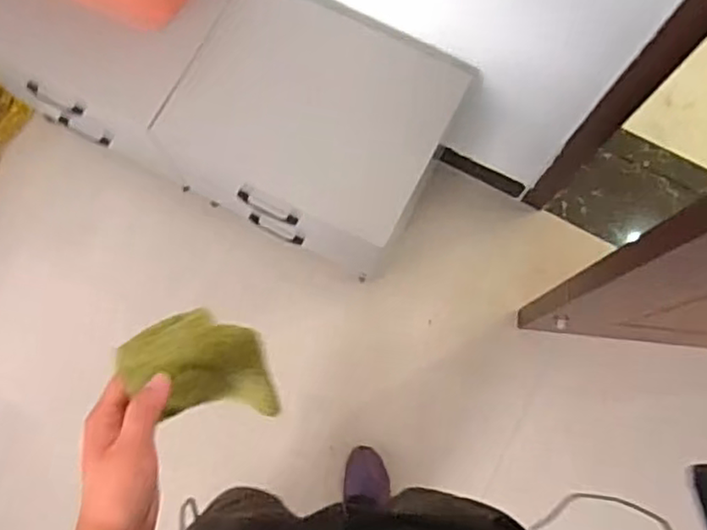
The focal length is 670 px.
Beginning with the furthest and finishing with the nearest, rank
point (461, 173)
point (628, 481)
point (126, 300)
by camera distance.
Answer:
1. point (126, 300)
2. point (461, 173)
3. point (628, 481)

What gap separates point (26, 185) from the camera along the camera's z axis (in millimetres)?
1678

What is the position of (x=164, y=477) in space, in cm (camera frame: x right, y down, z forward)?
(-44.7, 50.5, 159.1)

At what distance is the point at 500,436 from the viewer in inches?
61.27

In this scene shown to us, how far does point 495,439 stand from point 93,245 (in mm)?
1117

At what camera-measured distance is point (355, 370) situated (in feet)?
5.47

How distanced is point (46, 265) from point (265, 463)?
75.5 cm

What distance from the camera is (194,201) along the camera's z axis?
1689mm

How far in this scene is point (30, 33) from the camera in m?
1.36

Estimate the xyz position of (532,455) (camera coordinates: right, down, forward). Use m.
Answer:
(0.400, 0.428, 1.509)

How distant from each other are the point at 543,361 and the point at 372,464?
449 mm

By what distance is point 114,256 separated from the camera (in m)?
1.75

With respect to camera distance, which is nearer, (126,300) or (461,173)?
(461,173)

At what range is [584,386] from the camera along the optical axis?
146.2cm

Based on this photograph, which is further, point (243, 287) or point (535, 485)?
point (243, 287)

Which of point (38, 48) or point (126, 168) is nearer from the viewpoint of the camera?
point (38, 48)

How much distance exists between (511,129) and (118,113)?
88.1cm

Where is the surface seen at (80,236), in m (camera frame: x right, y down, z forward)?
(-0.705, -0.073, 1.734)

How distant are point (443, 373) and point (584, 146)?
0.63m

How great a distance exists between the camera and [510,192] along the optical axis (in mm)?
1578

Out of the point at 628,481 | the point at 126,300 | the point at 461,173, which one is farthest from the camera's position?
the point at 126,300

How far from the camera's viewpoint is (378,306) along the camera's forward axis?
5.378ft

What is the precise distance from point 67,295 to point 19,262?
142mm
